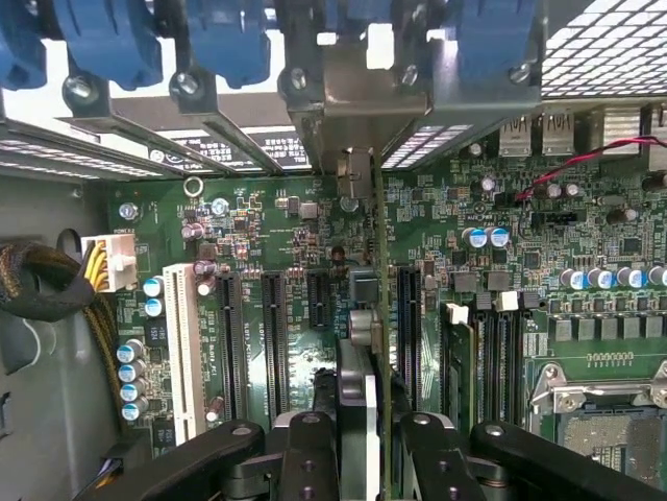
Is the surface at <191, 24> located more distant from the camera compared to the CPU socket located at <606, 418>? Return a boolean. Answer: False
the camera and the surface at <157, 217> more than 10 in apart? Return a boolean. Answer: False
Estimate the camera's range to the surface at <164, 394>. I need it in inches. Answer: 7.6 in or so.
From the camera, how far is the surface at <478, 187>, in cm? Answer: Roughly 18.3 cm from the viewpoint.
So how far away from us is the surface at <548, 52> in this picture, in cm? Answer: Close to 10.4 cm.
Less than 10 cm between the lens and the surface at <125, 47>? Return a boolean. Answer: True
